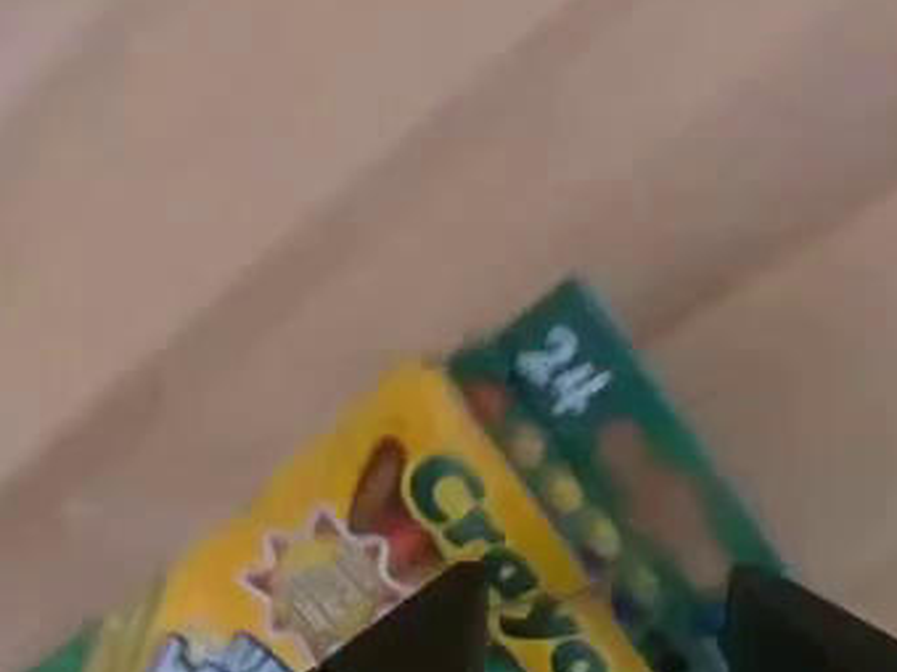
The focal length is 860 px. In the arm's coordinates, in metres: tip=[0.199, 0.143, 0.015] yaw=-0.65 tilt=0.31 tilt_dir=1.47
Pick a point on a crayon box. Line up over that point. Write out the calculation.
Crayon box: pixel (559, 662)
Going straight down, the gripper lands at: (625, 592)
Error right in the picture ≈ -0.008 m
Error up in the picture ≈ -0.009 m
Picture right, in the arm's axes = (cos(yaw), sin(yaw)) = (cos(-0.65), sin(-0.65)) = (0.796, -0.605)
Picture up, in the arm's axes = (-sin(yaw), cos(yaw)) = (0.605, 0.796)
Move = error right * picture right + error up * picture up = -0.008 * (0.796, -0.605) + (-0.009) * (0.605, 0.796) = (-0.012, -0.002) m
Goal = tip + move = (0.199, 0.143) + (-0.012, -0.002) = (0.187, 0.141) m
Distance to move = sqrt((-0.012)^2 + (-0.002)^2) = 0.012 m
Lined up to begin with (within 0.02 m)? 0.012 < 0.02, so yes
